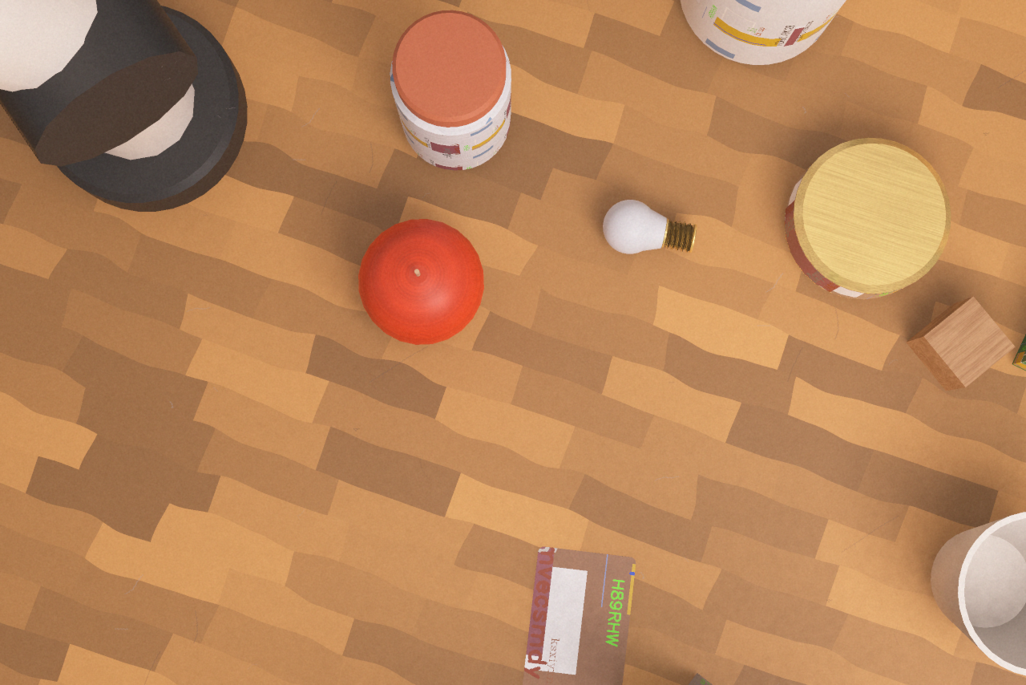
### Measure the straight-line distance from the jar at pixel (452, 89) to the can at pixel (867, 218).
23.8 cm

### What would you say the width of the jar at pixel (452, 89) is?
6.0 cm

### is the can at pixel (867, 218) over 12 cm wide
No

### Measure the width of the cube at pixel (960, 344) from the image.
4.4 cm

